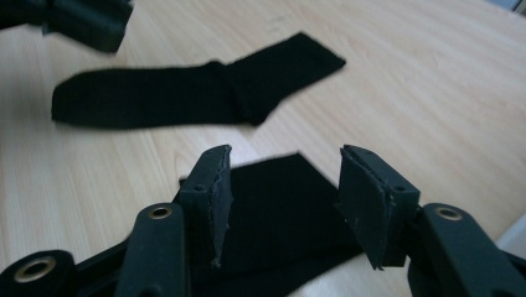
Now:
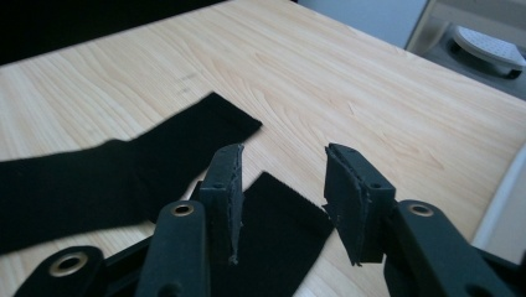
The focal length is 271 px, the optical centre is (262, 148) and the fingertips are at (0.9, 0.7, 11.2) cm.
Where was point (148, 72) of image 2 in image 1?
[242, 13]
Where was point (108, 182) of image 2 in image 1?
[212, 92]
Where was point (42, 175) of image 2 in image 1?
[161, 81]
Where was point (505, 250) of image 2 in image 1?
out of view
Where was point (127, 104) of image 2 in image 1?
[224, 36]
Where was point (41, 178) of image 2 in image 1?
[160, 83]
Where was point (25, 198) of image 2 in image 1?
[151, 95]
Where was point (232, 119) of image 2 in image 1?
[317, 57]
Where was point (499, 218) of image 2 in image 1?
out of view
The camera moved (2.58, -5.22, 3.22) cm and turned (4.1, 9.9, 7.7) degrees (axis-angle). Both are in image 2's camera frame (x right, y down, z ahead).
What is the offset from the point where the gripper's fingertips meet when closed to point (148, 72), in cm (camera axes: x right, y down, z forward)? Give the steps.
Same point in image 1: (242, 13)
Lens distortion: small
With the camera's turn undone = (242, 13) rotated by (-4.1, -9.9, -7.7) degrees = (178, 39)
Shift in y = 39 - 72 = -33 px
Pixels from centre = 39 - 148 = -109 px
Depth = (focal length * move down - pixels from centre * move ahead) / shift = (271 * (-5.22) - (-109) * 3.22) / (-33) = (-1414.62 - (-350.98)) / (-33) = -1063.64 / (-33) = 32.2 cm
Right of the camera = (x - centre x) * depth / focal length = (148 - 262) * 32.2 / 271 = -13.5 cm
Down from the camera = (y - centre y) * depth / focal length = (72 - 148) * 32.2 / 271 = -9.0 cm
Offset = (right, down, depth) - fingertips = (-13.5, -9.0, 32.2) - (0.9, 0.7, 11.2) = (-14.4, -9.7, 21.0) cm
If I closed now, would that point be between the fingertips? no
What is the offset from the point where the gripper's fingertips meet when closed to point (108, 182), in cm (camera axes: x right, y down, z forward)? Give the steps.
Same point in image 1: (212, 92)
Lens distortion: small
With the camera's turn undone = (212, 92) rotated by (-4.1, -9.9, -7.7) degrees = (156, 120)
Shift in y = 120 - 182 = -62 px
Pixels from centre = 120 - 148 = -28 px
Depth = (focal length * move down - pixels from centre * move ahead) / shift = (271 * (-5.22) - (-28) * 3.22) / (-62) = (-1414.62 - (-90.16)) / (-62) = -1324.46 / (-62) = 21.4 cm
Right of the camera = (x - centre x) * depth / focal length = (108 - 262) * 21.4 / 271 = -12.2 cm
Down from the camera = (y - centre y) * depth / focal length = (182 - 148) * 21.4 / 271 = 2.7 cm
Offset = (right, down, depth) - fingertips = (-12.2, 2.7, 21.4) - (0.9, 0.7, 11.2) = (-13.1, 2.0, 10.2) cm
If I closed now, would that point be between the fingertips? no
